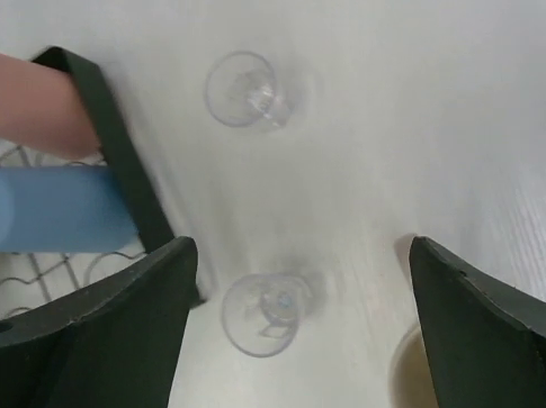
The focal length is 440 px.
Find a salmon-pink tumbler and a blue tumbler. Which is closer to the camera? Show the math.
Salmon-pink tumbler: at (21, 101), depth: about 35.5 cm
Blue tumbler: at (16, 208), depth: about 30.7 cm
Compare the depths: 30.7 < 35.5
Closer to the camera: blue tumbler
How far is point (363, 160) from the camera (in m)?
0.399
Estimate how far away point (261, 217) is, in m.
0.421
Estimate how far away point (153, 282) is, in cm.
10.6
